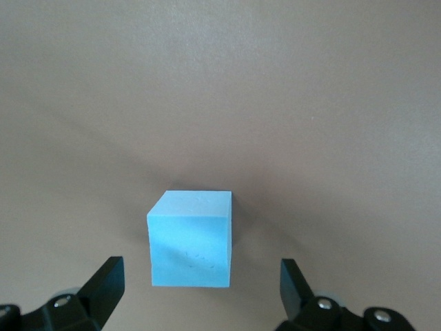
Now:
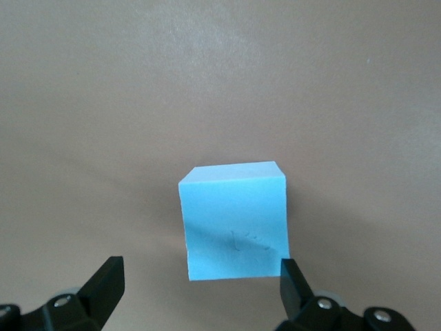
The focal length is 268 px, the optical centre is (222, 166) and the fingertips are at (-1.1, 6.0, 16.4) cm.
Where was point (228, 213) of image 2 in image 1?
[184, 240]
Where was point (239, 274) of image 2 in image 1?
[191, 283]
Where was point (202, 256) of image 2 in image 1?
[162, 269]
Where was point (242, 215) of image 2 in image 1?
[194, 241]
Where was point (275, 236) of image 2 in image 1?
[218, 259]
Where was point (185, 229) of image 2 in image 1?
[151, 249]
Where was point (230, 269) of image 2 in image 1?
[184, 280]
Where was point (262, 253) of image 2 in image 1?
[208, 270]
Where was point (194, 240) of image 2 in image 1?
[157, 257]
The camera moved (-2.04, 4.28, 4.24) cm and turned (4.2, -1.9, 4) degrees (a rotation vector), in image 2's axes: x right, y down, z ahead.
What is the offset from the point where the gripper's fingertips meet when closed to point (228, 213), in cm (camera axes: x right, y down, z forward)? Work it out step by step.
In image 1: (184, 240)
Lens distortion: small
Without the rotation = (184, 240) rotated by (-4.2, 1.9, -4) degrees = (198, 264)
Shift in y = 264 - 213 = 51 px
Pixels from centre = 264 - 166 = 98 px
Depth = (focal length * move down - pixels from centre * move ahead) / shift = (268 * 4.28 - 98 * 4.24) / 51 = (1147.04 - 415.52) / 51 = 731.52 / 51 = 14.3 cm
Right of the camera = (x - centre x) * depth / focal length = (228 - 222) * 14.3 / 268 = 0.3 cm
Down from the camera = (y - centre y) * depth / focal length = (213 - 166) * 14.3 / 268 = 2.5 cm
Offset = (right, down, depth) - fingertips = (0.3, 2.5, 14.3) - (-1.1, 6.0, 16.4) = (1.4, -3.5, -2.1) cm
Would the fingertips close on that exact spot? no
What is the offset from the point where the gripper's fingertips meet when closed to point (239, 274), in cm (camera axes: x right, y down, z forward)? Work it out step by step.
In image 1: (191, 283)
Lens distortion: small
Without the rotation = (191, 283) rotated by (-4.2, 1.9, -4) degrees = (208, 308)
Shift in y = 308 - 274 = 34 px
Pixels from centre = 308 - 166 = 142 px
Depth = (focal length * move down - pixels from centre * move ahead) / shift = (268 * 4.28 - 142 * 4.24) / 34 = (1147.04 - 602.08) / 34 = 544.96 / 34 = 16.0 cm
Right of the camera = (x - centre x) * depth / focal length = (239 - 222) * 16.0 / 268 = 1.0 cm
Down from the camera = (y - centre y) * depth / focal length = (274 - 166) * 16.0 / 268 = 6.4 cm
Offset = (right, down, depth) - fingertips = (1.0, 6.4, 16.0) - (-1.1, 6.0, 16.4) = (2.1, 0.4, -0.4) cm
Would the fingertips close on that exact spot? maybe
